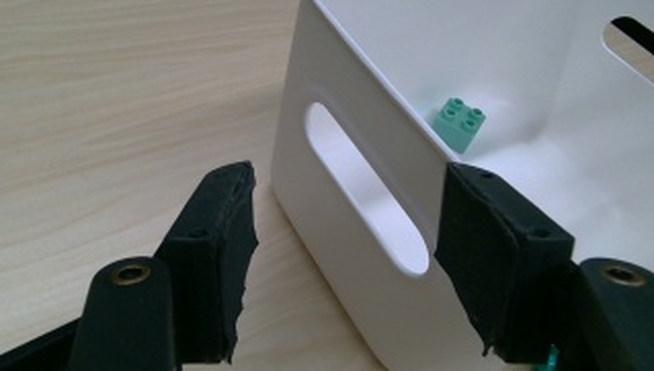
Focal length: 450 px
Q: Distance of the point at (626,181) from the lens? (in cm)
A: 33.3 cm.
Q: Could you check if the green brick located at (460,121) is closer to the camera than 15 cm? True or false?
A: False.
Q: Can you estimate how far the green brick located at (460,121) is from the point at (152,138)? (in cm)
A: 22.2 cm.
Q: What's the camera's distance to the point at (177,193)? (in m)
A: 0.274 m.
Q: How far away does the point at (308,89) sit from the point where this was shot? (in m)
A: 0.192 m.
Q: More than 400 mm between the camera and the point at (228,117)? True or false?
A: False.
